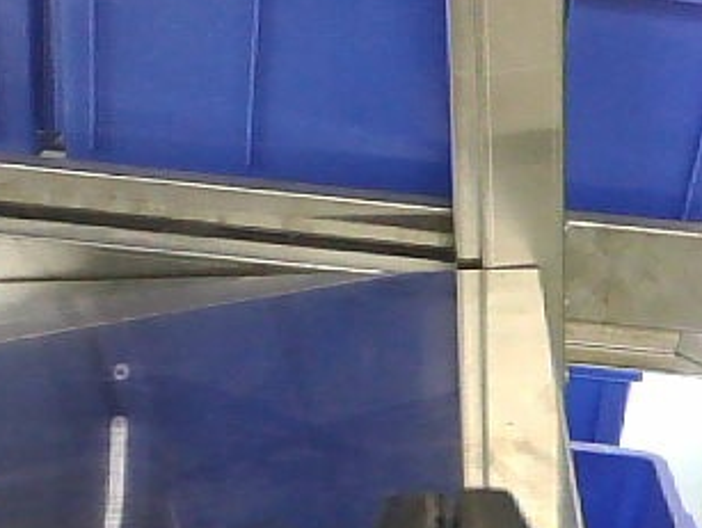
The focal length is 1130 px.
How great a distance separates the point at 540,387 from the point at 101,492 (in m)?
0.199

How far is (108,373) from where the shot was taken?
1.861 feet

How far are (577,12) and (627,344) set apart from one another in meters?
0.218

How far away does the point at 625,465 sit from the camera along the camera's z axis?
1.211m

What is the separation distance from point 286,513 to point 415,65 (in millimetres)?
362

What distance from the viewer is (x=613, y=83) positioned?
2.338 feet

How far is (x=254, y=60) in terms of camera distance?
0.730m

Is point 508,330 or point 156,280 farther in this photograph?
point 156,280

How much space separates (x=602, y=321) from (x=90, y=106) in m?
0.357

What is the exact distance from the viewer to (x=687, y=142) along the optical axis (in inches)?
28.43

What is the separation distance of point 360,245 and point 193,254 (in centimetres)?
10.3

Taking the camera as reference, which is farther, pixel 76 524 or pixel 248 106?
pixel 248 106

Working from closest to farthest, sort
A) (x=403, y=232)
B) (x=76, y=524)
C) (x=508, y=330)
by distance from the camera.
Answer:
(x=76, y=524), (x=508, y=330), (x=403, y=232)

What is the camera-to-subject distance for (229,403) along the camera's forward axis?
53.2cm

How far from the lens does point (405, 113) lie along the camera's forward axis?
0.734 meters

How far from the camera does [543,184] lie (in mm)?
644

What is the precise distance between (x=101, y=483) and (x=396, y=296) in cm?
22.0

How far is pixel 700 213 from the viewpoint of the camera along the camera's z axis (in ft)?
2.419

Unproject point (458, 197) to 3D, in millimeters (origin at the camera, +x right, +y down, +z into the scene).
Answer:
(62, -38, 657)

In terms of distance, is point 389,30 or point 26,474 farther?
point 389,30

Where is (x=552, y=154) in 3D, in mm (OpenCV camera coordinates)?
(114, -62, 637)

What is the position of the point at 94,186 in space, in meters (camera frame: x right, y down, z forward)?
(-0.156, -0.047, 0.719)

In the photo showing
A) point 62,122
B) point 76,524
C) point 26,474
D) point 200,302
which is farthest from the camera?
point 62,122
